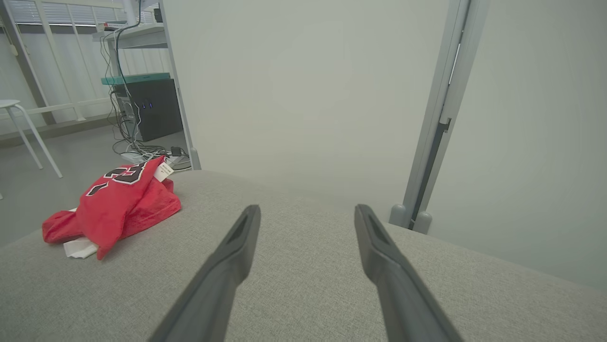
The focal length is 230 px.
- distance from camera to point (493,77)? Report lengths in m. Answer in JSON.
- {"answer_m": 0.476}
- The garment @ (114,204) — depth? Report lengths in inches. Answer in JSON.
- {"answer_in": 13.9}
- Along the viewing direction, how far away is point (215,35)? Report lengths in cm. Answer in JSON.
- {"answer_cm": 80.7}
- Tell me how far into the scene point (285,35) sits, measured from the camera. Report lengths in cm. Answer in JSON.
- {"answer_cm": 67.8}
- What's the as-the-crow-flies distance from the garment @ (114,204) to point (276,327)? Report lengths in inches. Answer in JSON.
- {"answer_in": 12.2}
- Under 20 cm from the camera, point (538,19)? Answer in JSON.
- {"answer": false}
